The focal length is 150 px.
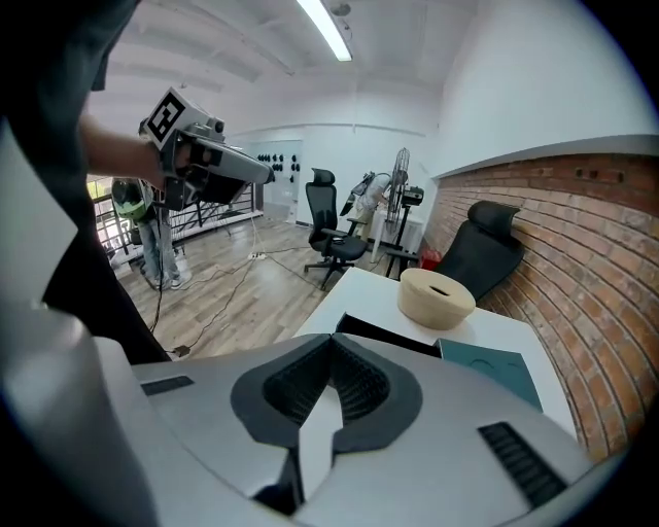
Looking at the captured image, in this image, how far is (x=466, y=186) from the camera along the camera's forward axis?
3.762ft

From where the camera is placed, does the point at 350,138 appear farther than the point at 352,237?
Yes

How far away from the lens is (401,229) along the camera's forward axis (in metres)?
1.394

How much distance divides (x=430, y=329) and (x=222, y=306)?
153.3 cm

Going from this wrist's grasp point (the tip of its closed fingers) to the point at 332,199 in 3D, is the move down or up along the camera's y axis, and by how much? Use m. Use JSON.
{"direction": "up", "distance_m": 0.745}

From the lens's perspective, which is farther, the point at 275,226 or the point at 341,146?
the point at 275,226

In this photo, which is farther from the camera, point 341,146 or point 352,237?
point 341,146

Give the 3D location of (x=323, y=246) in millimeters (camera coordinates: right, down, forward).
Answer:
(-63, -120, 1482)

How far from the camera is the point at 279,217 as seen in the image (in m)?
3.909

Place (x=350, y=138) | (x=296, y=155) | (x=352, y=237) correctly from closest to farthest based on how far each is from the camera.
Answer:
1. (x=352, y=237)
2. (x=350, y=138)
3. (x=296, y=155)

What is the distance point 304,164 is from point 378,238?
7.259 feet

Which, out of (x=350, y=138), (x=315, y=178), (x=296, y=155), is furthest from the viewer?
(x=296, y=155)

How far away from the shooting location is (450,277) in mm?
831

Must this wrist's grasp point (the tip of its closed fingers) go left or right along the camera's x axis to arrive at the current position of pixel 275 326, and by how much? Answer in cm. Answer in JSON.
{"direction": "left", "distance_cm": 43.4}

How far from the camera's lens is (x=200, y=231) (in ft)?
7.975

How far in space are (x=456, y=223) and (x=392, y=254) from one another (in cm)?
91.2

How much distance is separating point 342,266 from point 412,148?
2.302m

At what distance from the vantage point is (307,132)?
262.5 cm

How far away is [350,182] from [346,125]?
3.640ft

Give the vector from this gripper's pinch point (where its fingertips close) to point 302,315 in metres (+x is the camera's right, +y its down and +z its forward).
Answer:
(-0.239, 0.441, 1.199)

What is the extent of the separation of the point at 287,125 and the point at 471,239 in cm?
379.0

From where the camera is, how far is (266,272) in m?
1.781

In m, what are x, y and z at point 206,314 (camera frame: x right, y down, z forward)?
(-1.071, 0.480, 1.099)

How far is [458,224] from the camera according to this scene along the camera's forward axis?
1.247 metres

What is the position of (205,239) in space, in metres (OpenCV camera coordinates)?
(-2.195, -0.346, 2.304)

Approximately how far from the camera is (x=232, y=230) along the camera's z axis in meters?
2.798

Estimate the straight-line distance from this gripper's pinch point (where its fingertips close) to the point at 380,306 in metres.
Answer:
0.365
